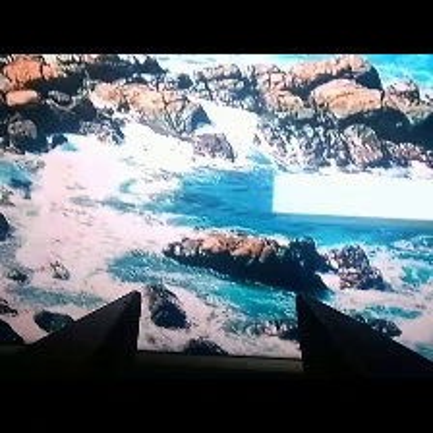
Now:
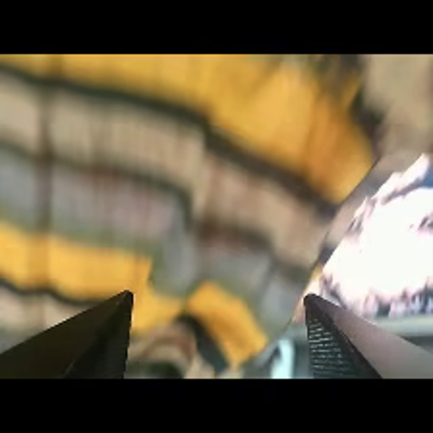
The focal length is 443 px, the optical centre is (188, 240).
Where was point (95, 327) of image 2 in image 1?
on the gripper
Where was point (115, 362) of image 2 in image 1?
on the gripper
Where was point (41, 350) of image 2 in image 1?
on the gripper
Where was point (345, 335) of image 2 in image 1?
on the gripper
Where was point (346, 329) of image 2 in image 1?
on the gripper
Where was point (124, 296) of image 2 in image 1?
on the gripper
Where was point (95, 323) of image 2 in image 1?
on the gripper
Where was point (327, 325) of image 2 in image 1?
on the gripper
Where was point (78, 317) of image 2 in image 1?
on the gripper
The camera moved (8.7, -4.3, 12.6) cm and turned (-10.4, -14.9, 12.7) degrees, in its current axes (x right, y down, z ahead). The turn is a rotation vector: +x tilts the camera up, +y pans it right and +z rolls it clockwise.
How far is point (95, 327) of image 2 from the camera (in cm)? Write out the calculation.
In image 1: it moves with the camera, so can't triangulate
Estimated depth ≈ 12.9 cm
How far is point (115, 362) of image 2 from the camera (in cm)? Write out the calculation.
In image 1: it moves with the camera, so can't triangulate
Estimated depth ≈ 14.9 cm
